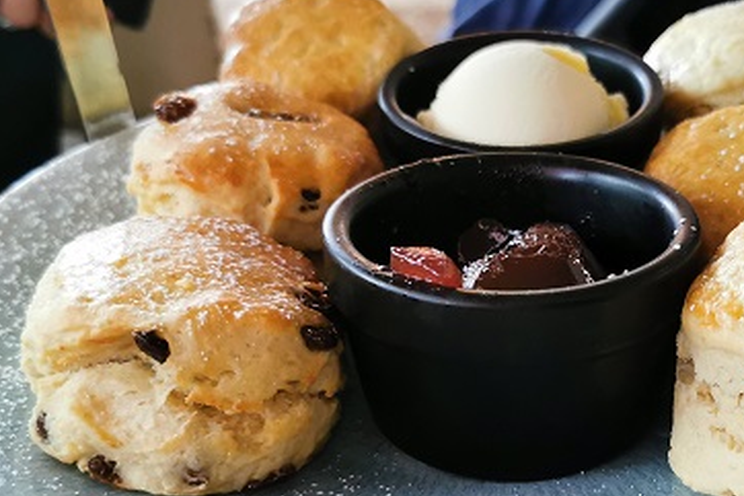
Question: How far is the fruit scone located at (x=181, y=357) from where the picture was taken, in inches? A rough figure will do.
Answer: 12

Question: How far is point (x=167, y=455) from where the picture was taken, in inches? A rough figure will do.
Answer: 12

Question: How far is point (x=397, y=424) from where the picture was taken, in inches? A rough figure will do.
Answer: 13

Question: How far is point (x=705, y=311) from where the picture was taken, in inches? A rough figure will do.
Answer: 12

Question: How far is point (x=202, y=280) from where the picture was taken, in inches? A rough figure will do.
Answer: 13

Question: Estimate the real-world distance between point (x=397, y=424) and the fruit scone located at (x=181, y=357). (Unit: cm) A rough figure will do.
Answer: 4

